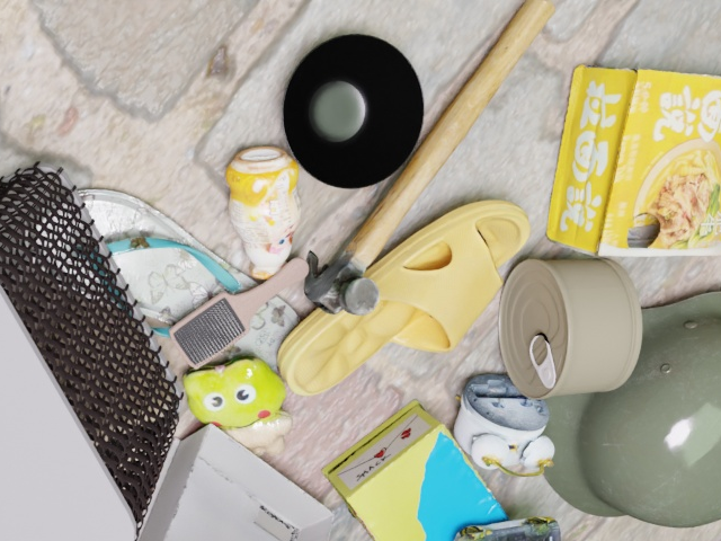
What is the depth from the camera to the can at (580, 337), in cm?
94.7
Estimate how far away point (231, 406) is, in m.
0.922
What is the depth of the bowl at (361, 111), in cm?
88.3
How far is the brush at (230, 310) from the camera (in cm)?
89.7
